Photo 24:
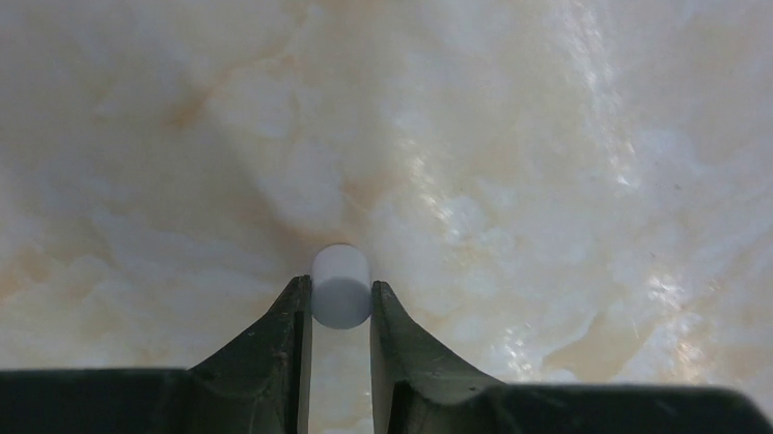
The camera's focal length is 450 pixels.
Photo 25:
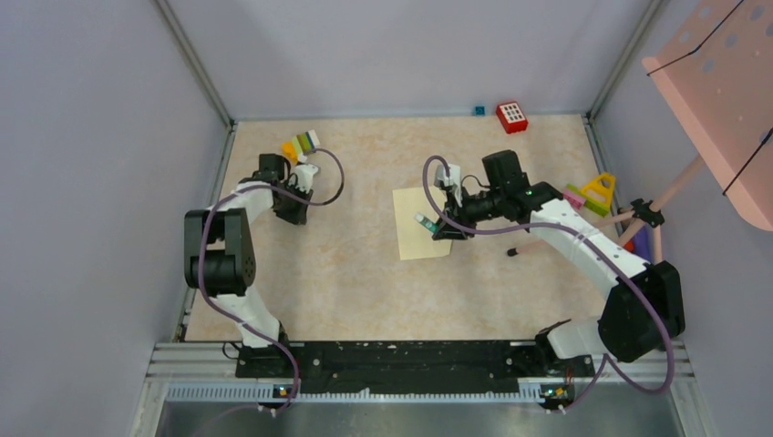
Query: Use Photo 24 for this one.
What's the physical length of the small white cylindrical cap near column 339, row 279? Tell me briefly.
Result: It comes to about 1.1in.
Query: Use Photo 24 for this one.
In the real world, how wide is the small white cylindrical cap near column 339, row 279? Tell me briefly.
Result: Best guess: 0.7in.
